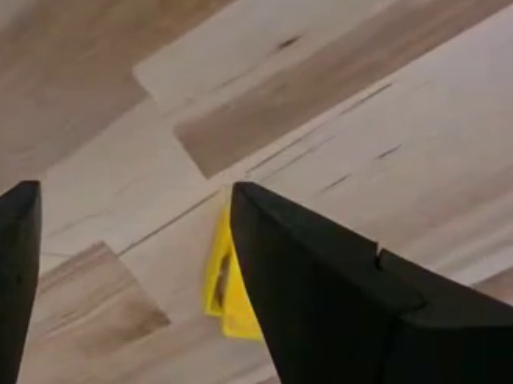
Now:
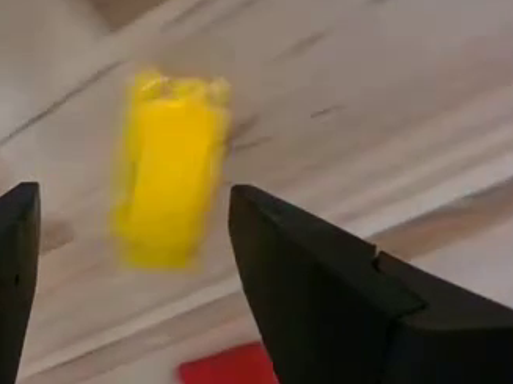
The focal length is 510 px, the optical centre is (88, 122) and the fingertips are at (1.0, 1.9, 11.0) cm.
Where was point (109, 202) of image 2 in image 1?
[199, 296]
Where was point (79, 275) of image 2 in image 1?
[173, 352]
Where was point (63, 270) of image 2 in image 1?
[159, 348]
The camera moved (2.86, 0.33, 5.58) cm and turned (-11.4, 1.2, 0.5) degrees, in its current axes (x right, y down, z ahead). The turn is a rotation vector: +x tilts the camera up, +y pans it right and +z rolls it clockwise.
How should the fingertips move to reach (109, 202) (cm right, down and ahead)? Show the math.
In image 1: (199, 296)
Lens distortion: small
Without the rotation = (199, 296) rotated by (11.4, -1.2, -0.5) degrees = (184, 187)
Disparity in x = 184 - 109 = 75 px
Pixels from centre = 184 - 88 = 96 px
Depth = (focal length × move right - pixels from centre × move ahead) / disparity = (510 × 2.86 - 96 × 5.58) / 75 = (1458.6 - 535.68) / 75 = 922.92 / 75 = 12.3 cm
Right of the camera = (x - centre x) × depth / focal length = (109 - 88) × 12.3 / 510 = 0.5 cm
Down from the camera = (y - centre y) × depth / focal length = (202 - 122) × 12.3 / 510 = 1.9 cm
From the fingertips = (right, down, depth) - fingertips = (0.5, 1.9, 12.3) - (1.0, 1.9, 11.0) = (-0.5, 0.0, 1.3) cm
Between the fingers? maybe
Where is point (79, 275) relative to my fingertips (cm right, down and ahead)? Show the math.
In image 1: (173, 352)
Lens distortion: small
Without the rotation = (173, 352) rotated by (11.4, -1.2, -0.5) degrees = (158, 237)
Disparity in x = 158 - 79 = 79 px
Pixels from centre = 158 - 88 = 70 px
Depth = (focal length × move right - pixels from centre × move ahead) / disparity = (510 × 2.86 - 70 × 5.58) / 79 = (1458.6 - 390.6) / 79 = 1068 / 79 = 13.5 cm
Right of the camera = (x - centre x) × depth / focal length = (79 - 88) × 13.5 / 510 = -0.2 cm
Down from the camera = (y - centre y) × depth / focal length = (275 - 122) × 13.5 / 510 = 4.0 cm
From the fingertips = (right, down, depth) - fingertips = (-0.2, 4.0, 13.5) - (1.0, 1.9, 11.0) = (-1.2, 2.1, 2.5) cm
Between the fingers? no
